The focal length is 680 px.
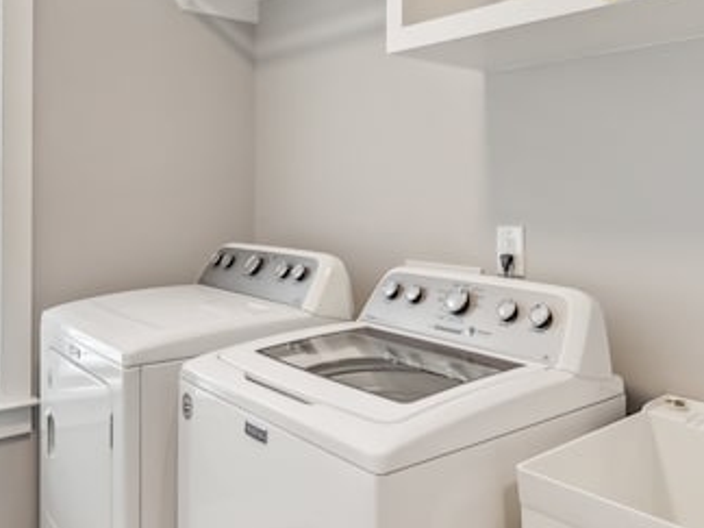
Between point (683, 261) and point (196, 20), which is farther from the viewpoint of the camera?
point (196, 20)

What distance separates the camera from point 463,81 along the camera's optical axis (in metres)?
1.91

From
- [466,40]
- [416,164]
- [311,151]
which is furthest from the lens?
[311,151]

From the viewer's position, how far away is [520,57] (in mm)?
1649

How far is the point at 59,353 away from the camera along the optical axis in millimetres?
2026

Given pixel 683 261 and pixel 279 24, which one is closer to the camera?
pixel 683 261

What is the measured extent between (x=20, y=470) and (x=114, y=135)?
1.15 m

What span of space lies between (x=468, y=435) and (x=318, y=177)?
1.45 metres

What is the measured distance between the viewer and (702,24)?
132 cm

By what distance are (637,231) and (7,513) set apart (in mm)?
2126

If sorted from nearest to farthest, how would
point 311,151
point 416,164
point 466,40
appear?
point 466,40 → point 416,164 → point 311,151

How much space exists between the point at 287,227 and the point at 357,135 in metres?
0.52

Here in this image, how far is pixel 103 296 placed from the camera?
2302mm

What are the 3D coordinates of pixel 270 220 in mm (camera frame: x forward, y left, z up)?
(2719, 322, 180)

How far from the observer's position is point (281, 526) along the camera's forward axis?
4.20ft

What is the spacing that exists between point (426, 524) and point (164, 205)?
5.74 ft

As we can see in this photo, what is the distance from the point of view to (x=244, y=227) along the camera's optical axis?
278 cm

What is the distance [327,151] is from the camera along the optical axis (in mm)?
2407

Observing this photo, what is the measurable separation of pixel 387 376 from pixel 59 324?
106 cm

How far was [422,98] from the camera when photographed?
2.04 meters

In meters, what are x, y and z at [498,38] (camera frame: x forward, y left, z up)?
(1.43, -0.32, 0.49)

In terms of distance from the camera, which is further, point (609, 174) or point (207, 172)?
point (207, 172)

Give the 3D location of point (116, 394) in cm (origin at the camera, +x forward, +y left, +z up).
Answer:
(165, 55, -30)
